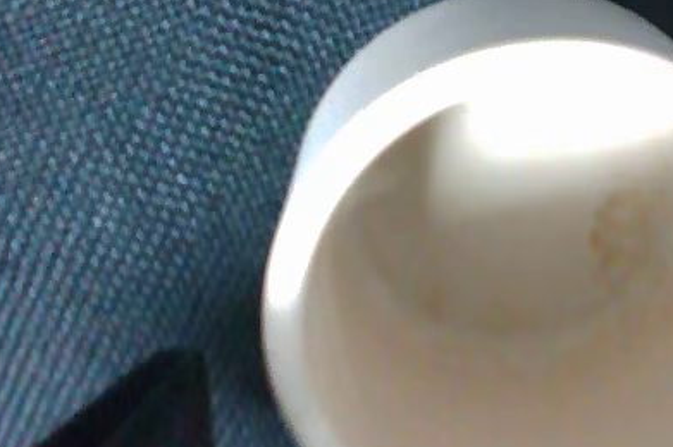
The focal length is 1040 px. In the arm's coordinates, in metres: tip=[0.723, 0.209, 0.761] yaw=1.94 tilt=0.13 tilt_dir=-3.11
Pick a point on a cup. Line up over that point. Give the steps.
Cup: pixel (543, 279)
Where the gripper would land: (511, 417)
Gap right in the image ≈ 0.004 m
Gap up in the image ≈ 0.011 m
Image right, in the arm's axes = (cos(yaw), sin(yaw)) = (cos(1.94), sin(1.94)) = (-0.361, 0.933)
Image up, in the arm's axes = (-sin(yaw), cos(yaw)) = (-0.933, -0.361)
Move = gap right × image right + gap up × image up = 0.004 × (-0.361, 0.933) + 0.011 × (-0.933, -0.361) = (-0.012, 0.000) m
New position = tip + move = (0.723, 0.209) + (-0.012, 0.000) = (0.711, 0.209) m
Length of the move = √((-0.012)² + 0.000²) = 0.012 m
Lined up before moving (within 0.02 m)? 0.012 < 0.02, so yes
